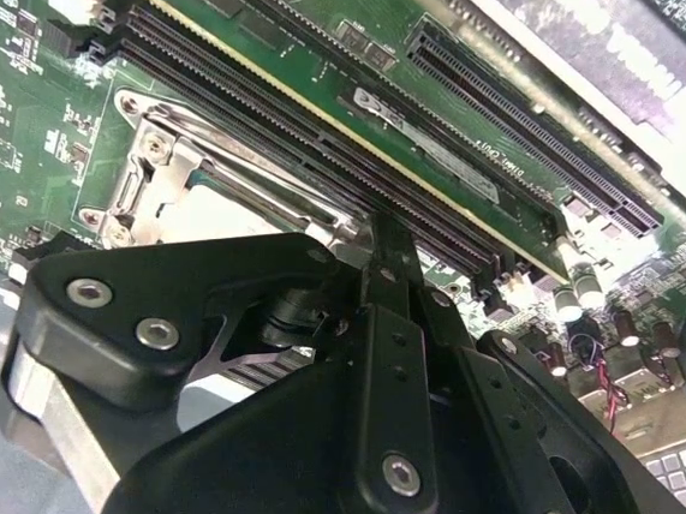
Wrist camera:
Measured in 3D, the distance from pixel (401,368) to pixel (115,386) is five centimetres.
Measured in 3D, the distance from pixel (344,46) to pixel (75,246) is thirteen centimetres.
Measured in 3D, the distance from pixel (157,238) to pixel (23,232) is seven centimetres.
The distance from the camera to pixel (157,238) minus the distance to pixel (97,366) comes out to eleven centimetres.
Pixel (401,368) sits nine centimetres from the camera.
Along the camera's viewing axis, pixel (344,46) is thirteen centimetres out.
